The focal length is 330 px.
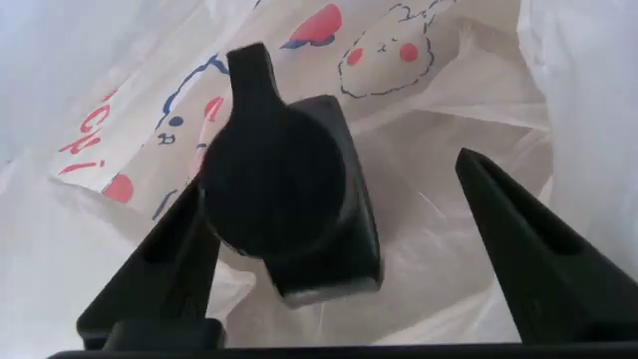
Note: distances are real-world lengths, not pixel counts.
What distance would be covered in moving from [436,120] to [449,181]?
0.04 metres

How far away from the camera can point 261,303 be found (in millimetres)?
175

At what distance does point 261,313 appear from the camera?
0.17m

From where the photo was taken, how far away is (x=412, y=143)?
0.19m

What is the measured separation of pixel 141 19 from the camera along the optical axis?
223mm

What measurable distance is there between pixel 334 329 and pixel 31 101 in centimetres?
23.5

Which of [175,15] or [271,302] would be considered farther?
[175,15]

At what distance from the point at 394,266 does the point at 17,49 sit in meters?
0.28

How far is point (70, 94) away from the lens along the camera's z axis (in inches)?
8.26

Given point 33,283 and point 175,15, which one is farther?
point 175,15

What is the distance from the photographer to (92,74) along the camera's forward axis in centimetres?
21.3

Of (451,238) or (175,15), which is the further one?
(175,15)

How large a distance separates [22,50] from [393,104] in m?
0.25

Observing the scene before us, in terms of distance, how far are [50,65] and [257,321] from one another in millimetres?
214

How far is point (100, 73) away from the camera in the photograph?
0.699 feet

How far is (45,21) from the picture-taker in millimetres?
224

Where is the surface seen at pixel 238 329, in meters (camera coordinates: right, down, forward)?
(-0.044, 0.083, 0.175)

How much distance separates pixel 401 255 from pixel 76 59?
9.53 inches

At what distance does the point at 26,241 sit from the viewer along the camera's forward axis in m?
0.19

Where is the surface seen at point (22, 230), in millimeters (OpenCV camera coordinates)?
(-172, 32, 187)

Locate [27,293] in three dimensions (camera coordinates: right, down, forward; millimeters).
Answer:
(-161, 65, 178)
